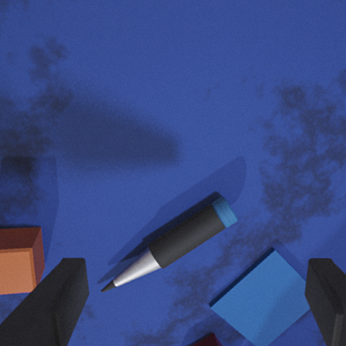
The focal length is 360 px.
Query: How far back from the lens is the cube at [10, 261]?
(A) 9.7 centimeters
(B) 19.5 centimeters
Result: (B) 19.5 centimeters
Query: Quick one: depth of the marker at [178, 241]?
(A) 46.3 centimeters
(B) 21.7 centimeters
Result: (B) 21.7 centimeters
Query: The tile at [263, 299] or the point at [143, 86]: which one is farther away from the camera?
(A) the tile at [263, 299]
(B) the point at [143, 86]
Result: (A) the tile at [263, 299]
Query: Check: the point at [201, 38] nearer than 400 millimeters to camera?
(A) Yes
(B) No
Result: (A) Yes
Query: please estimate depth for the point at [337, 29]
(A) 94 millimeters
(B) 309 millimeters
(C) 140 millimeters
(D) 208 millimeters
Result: (D) 208 millimeters
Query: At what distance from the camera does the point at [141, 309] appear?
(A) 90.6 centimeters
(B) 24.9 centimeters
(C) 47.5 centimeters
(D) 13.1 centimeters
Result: (B) 24.9 centimeters
